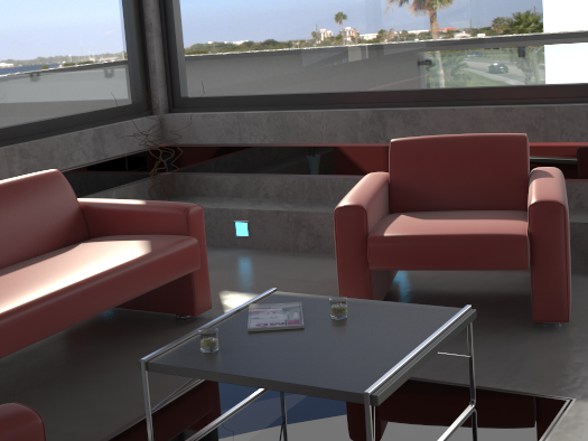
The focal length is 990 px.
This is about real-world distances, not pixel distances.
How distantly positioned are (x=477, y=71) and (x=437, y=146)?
3.67 ft

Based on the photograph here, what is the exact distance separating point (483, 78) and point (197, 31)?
7.68 ft

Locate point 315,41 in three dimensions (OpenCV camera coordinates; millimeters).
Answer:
(158, -1325, 7337)

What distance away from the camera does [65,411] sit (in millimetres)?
4459

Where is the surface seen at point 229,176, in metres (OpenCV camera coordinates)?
(-0.51, -0.35, 7.73)

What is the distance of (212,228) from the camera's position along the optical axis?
293 inches

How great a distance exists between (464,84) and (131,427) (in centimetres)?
369

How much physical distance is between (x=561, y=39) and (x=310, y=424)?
3490 millimetres

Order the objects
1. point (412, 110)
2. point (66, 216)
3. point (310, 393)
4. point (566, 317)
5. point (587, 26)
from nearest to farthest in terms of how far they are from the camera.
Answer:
point (310, 393)
point (566, 317)
point (66, 216)
point (587, 26)
point (412, 110)

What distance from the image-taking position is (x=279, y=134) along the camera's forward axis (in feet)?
24.4

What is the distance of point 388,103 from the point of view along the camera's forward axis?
7088mm

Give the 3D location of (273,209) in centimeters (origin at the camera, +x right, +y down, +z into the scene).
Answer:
(-15, -8, 716)

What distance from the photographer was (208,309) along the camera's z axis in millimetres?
5737

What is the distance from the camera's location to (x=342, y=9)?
718 cm

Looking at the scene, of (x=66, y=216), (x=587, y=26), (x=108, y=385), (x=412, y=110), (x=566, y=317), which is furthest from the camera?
(x=412, y=110)

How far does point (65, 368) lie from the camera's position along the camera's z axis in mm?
5012

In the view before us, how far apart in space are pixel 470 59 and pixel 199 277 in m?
2.53

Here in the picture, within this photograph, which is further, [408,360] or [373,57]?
[373,57]

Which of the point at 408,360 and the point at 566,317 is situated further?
the point at 566,317

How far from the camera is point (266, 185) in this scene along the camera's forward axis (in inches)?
299

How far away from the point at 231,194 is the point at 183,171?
0.47 m

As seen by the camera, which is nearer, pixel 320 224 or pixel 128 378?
pixel 128 378

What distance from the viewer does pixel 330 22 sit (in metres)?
7.24
